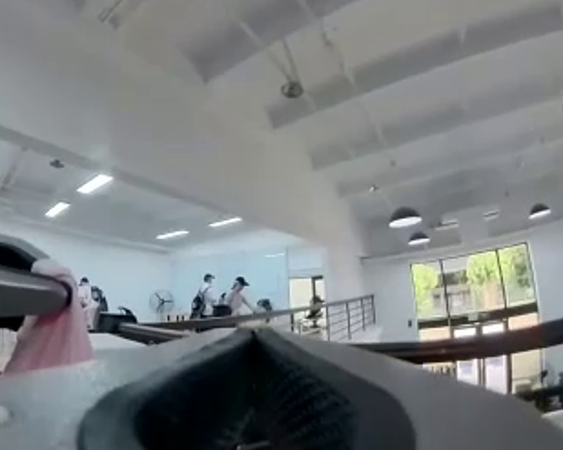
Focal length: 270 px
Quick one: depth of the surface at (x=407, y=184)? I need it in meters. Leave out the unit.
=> 6.448
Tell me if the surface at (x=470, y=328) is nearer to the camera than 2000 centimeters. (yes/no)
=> Yes.
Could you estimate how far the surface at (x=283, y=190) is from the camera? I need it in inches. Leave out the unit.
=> 172.2
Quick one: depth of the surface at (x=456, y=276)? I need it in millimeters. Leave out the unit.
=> 7619
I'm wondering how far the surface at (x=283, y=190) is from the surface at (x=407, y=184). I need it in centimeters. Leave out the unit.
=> 371.7
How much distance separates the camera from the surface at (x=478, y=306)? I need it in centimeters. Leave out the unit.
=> 732.9
